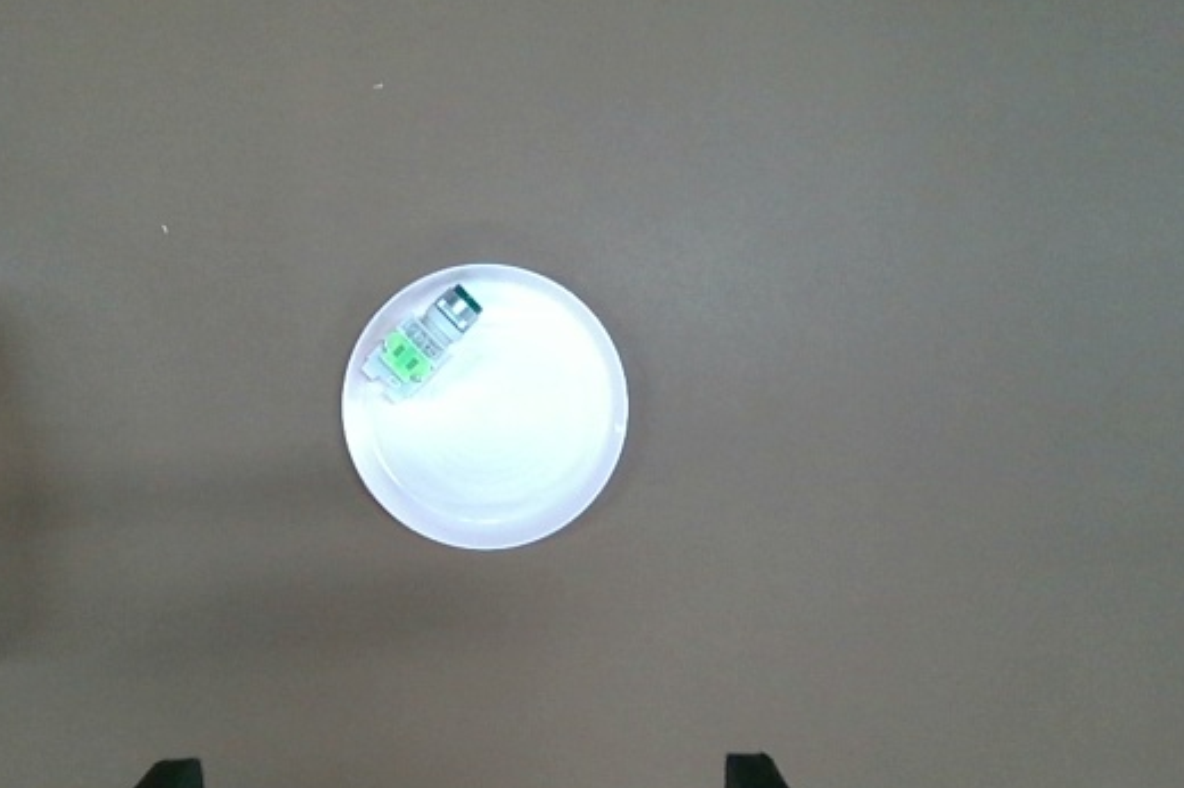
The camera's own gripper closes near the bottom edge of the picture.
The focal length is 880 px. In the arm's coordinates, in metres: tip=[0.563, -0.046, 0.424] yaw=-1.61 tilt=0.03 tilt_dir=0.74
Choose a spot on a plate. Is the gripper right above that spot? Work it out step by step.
Plate: at (486, 461)
Where the gripper would land: (515, 481)
Gap right in the image ≈ -0.019 m
Gap up in the image ≈ 0.014 m
Image right, in the arm's axes = (cos(yaw), sin(yaw)) = (cos(-1.61), sin(-1.61)) = (-0.039, -0.999)
Image up, in the arm's axes = (-sin(yaw), cos(yaw)) = (0.999, -0.039)
Move = gap right · image right + gap up · image up = -0.019 · (-0.039, -0.999) + 0.014 · (0.999, -0.039) = (0.015, 0.018) m
Goal = tip + move = (0.563, -0.046) + (0.015, 0.018) = (0.578, -0.028) m
Length of the move = √(0.015² + 0.018²) = 0.023 m
Lined up (within 0.02 m)? 0.023 ≥ 0.02, so no
